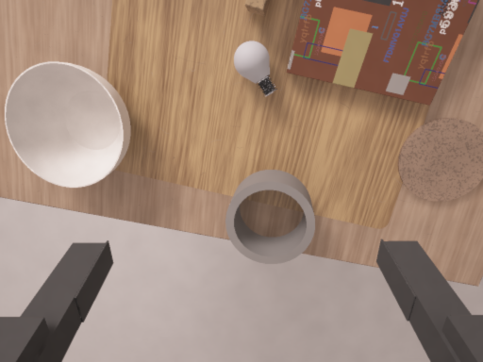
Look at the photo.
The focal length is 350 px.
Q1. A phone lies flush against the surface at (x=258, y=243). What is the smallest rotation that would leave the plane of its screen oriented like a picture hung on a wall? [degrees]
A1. 0 deg

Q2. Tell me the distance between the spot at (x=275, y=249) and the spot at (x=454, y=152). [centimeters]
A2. 21.4 centimetres

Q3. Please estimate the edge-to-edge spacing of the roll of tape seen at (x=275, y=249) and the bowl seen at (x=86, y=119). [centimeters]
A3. 12.2 centimetres

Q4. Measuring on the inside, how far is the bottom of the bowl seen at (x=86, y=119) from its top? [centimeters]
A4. 5.5 centimetres

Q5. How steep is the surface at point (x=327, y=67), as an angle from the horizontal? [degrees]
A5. 12 deg

